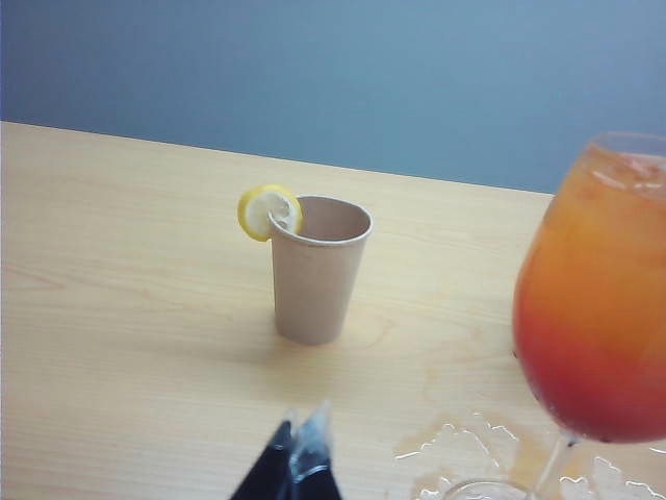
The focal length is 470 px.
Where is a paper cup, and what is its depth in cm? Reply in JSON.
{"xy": [315, 272], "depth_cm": 31.4}
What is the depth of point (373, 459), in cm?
27.4
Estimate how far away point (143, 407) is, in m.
0.286
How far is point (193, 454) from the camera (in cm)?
26.3
